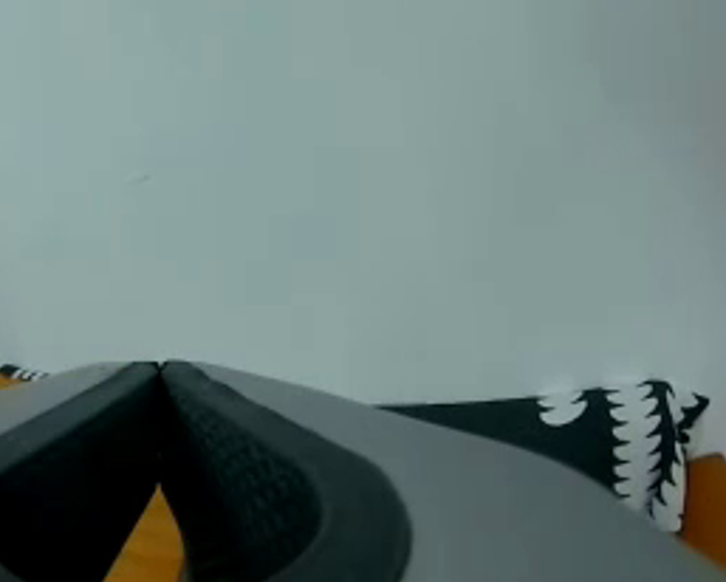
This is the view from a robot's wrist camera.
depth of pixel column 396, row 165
424 mm
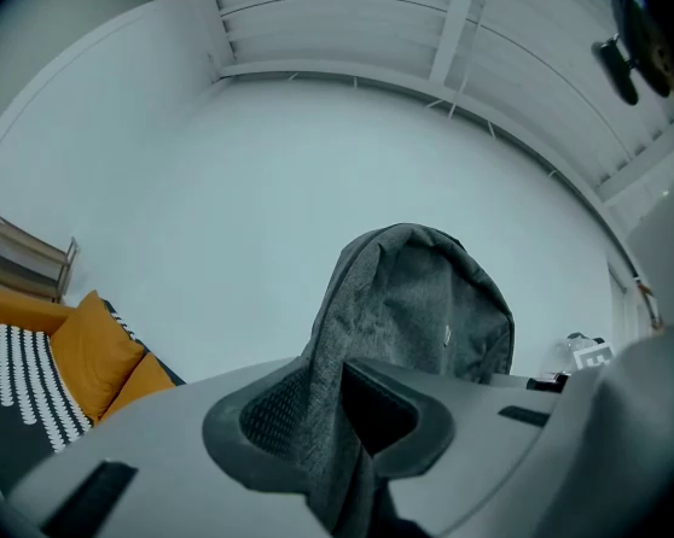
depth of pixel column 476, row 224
746 mm
